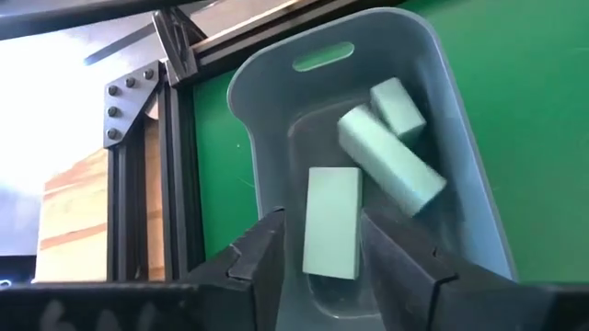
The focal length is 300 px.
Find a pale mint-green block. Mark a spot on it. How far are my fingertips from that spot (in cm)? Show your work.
Where the fingertips would meet: at (324, 220), depth ≈ 11.0 cm
Pale mint-green block: at (331, 221), depth ≈ 16.0 cm
Forward = object depth - fingertip depth = 16.0 - 11.0 = 5.0 cm
Right of the fingertips ≈ 0.8 cm
Down from the fingertips ≈ 0.9 cm
Straight-line distance = √(forward² + right² + down²) = √(5.0² + 0.8² + 0.9²) = 5.1 cm
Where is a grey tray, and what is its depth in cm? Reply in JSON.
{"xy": [460, 175], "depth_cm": 12.7}
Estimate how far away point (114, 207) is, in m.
0.224
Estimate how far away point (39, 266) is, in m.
0.264
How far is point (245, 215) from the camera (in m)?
0.202
